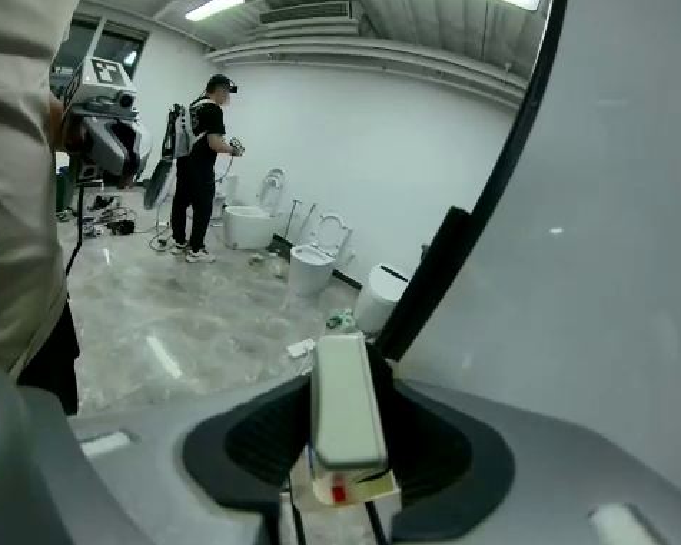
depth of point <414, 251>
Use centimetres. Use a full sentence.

Along the camera's viewing axis, point <414, 251> is 222.3 cm out.

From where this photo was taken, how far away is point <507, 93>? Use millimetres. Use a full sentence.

Along the camera's viewing axis, point <507, 93> is 1319 mm out.

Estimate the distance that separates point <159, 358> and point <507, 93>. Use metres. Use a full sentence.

The real-world distance between point <159, 358> and point <507, 93> is approximately 3.350 m.

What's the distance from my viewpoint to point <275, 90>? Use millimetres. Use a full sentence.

The z-distance from the camera to point <275, 90> is 2472 mm.

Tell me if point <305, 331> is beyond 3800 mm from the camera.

no

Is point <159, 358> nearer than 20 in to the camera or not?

no

